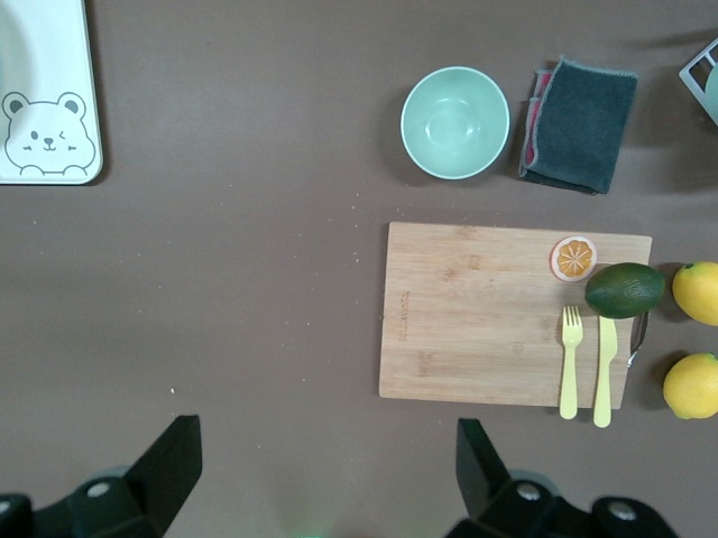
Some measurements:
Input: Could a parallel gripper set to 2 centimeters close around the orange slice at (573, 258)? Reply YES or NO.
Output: NO
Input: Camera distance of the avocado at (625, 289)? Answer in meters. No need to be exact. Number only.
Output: 0.49
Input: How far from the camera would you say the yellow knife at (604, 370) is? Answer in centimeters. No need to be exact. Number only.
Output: 57
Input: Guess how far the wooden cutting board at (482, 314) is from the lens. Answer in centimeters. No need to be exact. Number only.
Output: 56
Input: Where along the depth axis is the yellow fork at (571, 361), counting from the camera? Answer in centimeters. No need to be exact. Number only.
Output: 57
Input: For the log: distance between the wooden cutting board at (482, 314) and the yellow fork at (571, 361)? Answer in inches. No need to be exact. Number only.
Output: 5
